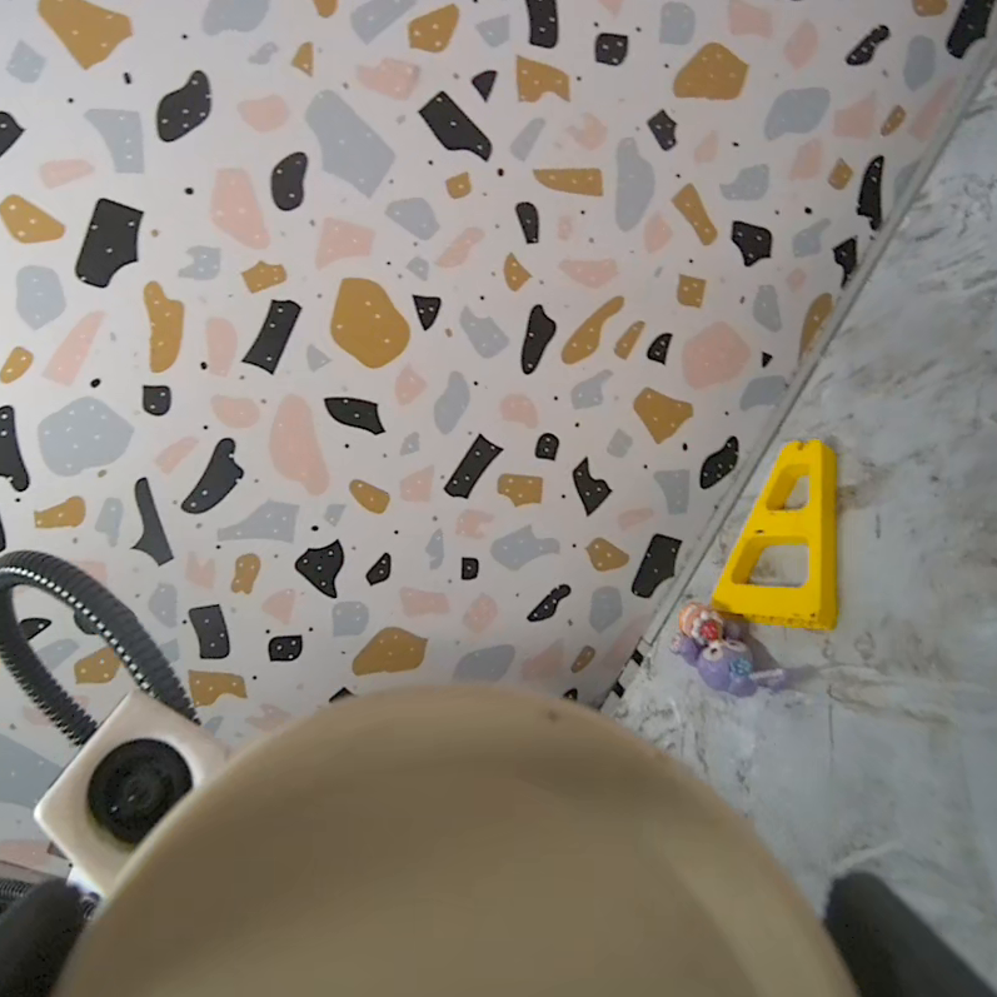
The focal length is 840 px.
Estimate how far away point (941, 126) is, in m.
0.678
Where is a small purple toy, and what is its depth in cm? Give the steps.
Location: (712, 648)
Opposite edges: (681, 610), (759, 689)
Size in pixels = sqrt((759 - 681)^2 + (689 - 610)^2) = 111 px
Physical size ≈ 7.0 cm
Distance from the camera = focal length * physical size / size in pixels = 840 * 7.0 / 111 = 53.0 cm
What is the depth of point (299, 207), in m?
0.602
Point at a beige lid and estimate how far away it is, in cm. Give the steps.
Location: (453, 961)
Opposite edges: (83, 942), (828, 942)
Size in pixels = 828 - 83 = 745 px
Physical size ≈ 7.3 cm
Distance from the camera = focal length * physical size / size in pixels = 840 * 7.3 / 745 = 8.2 cm
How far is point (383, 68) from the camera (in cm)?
59.6
